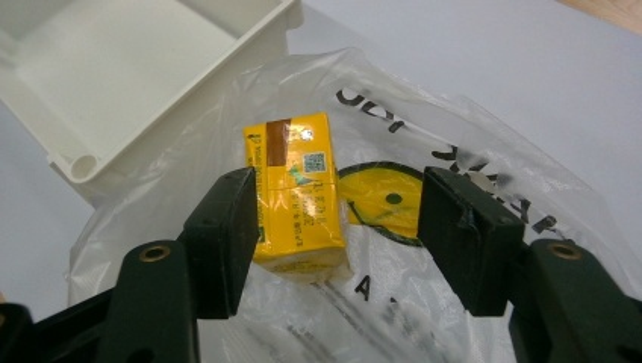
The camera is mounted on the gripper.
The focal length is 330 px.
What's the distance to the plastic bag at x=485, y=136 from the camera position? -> Maybe 19.2 cm.
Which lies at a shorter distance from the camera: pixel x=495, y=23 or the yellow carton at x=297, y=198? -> That would be the yellow carton at x=297, y=198.
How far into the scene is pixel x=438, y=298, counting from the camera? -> 21.2 cm from the camera.
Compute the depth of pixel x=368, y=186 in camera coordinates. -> About 24.7 cm.
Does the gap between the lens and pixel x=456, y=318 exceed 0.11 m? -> Yep
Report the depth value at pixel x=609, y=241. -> The depth is 20.7 cm.
